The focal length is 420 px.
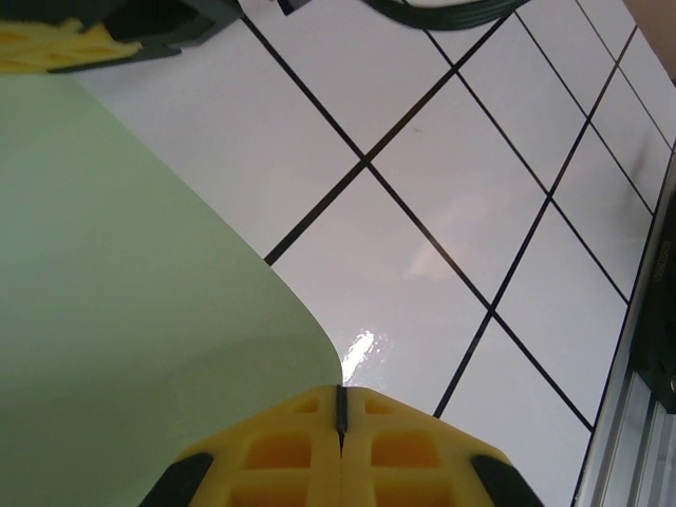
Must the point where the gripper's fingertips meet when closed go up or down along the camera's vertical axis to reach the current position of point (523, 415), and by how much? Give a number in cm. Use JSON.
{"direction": "down", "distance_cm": 4.7}

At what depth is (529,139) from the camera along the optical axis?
10.61 inches

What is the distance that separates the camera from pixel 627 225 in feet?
1.02

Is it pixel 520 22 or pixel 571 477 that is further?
pixel 520 22

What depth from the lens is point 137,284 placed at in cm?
13.5

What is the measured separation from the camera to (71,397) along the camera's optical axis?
0.12 meters

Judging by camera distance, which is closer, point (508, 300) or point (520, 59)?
point (508, 300)

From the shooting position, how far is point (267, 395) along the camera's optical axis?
14.8cm

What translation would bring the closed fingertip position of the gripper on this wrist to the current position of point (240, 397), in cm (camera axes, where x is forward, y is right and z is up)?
(5.0, -3.4, -1.5)

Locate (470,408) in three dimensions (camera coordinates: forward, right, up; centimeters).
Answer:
(19.4, 6.3, -7.1)

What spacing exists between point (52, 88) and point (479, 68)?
0.23 metres

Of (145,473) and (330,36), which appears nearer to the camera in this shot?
(145,473)

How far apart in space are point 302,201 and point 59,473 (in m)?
0.12

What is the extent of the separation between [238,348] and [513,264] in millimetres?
161

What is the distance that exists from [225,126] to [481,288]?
0.15 m

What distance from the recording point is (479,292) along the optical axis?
213 mm

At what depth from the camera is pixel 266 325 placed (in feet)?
0.50

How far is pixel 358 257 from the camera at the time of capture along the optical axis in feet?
0.59

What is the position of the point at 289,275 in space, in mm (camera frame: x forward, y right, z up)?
(162, -18, -7)

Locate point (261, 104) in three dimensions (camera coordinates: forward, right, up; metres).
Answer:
(0.173, -0.031, 0.063)

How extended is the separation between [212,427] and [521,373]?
0.16 m

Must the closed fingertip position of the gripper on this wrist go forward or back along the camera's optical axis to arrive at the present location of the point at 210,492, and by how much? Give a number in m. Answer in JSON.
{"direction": "back", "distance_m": 0.039}

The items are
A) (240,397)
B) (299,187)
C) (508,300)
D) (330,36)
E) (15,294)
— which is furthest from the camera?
(508,300)

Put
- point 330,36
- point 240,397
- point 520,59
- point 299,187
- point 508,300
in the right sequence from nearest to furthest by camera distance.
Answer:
point 240,397
point 299,187
point 330,36
point 508,300
point 520,59

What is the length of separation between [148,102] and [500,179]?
0.19 meters

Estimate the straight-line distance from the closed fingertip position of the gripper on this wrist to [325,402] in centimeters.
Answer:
1.4

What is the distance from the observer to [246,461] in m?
0.07
